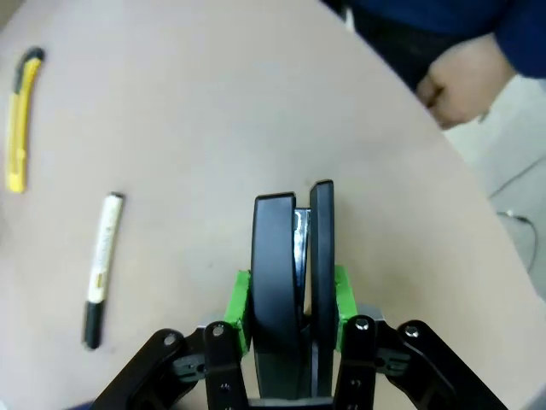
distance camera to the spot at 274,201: 14.0 centimetres
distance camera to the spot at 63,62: 21.7 centimetres
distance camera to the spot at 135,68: 20.9 centimetres
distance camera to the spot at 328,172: 19.6 centimetres
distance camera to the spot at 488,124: 91.6 centimetres
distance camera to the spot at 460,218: 18.7 centimetres
